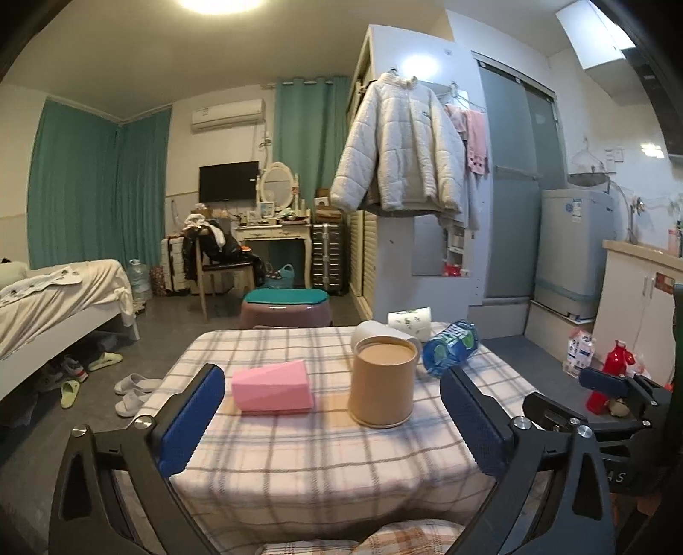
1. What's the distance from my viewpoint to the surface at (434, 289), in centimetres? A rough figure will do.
Maybe 142 centimetres.
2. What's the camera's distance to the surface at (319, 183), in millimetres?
2682 millimetres from the camera.
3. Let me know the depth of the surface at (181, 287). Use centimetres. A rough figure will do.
Somewhere near 255 centimetres.
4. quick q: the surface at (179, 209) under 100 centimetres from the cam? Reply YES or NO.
NO
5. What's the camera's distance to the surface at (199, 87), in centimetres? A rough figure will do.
I'd say 214 centimetres.
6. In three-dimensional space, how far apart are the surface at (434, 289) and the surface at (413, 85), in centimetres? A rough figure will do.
Just about 115 centimetres.
